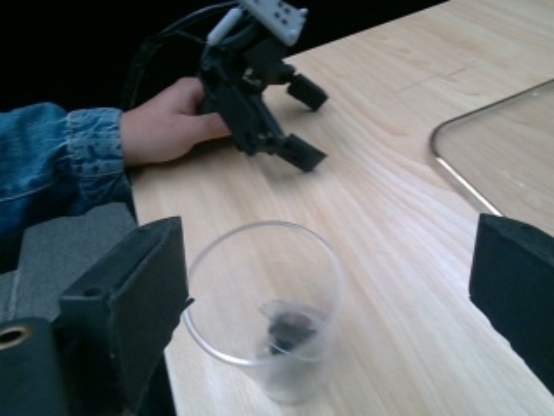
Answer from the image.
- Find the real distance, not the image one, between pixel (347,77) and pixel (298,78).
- 3.5 inches
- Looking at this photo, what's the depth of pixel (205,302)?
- 7.1 inches
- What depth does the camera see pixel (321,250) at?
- 7.0 inches
